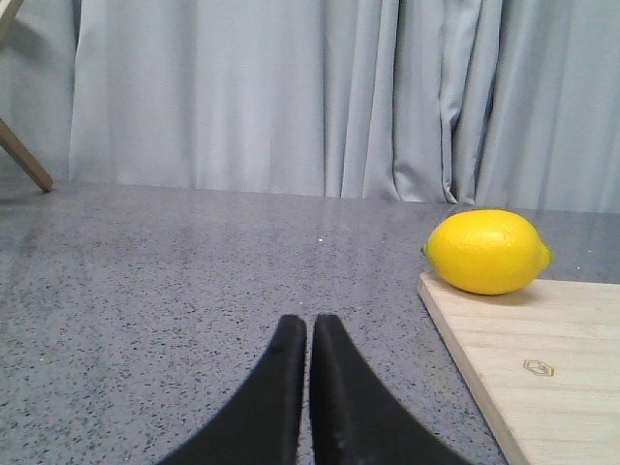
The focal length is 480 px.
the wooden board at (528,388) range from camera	0.265 m
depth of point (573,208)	0.764 m
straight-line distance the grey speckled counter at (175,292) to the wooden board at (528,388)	0.259 m
